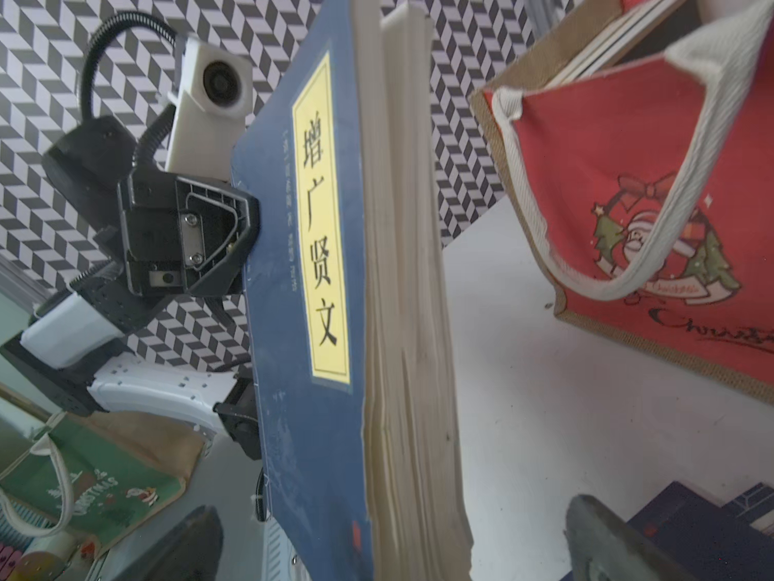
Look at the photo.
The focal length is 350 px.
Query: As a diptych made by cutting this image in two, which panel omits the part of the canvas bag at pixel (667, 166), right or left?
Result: Left
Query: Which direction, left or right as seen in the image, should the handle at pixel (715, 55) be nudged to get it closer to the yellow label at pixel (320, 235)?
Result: Left
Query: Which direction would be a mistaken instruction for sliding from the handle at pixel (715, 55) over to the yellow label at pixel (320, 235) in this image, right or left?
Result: Right
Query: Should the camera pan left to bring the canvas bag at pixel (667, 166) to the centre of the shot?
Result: No
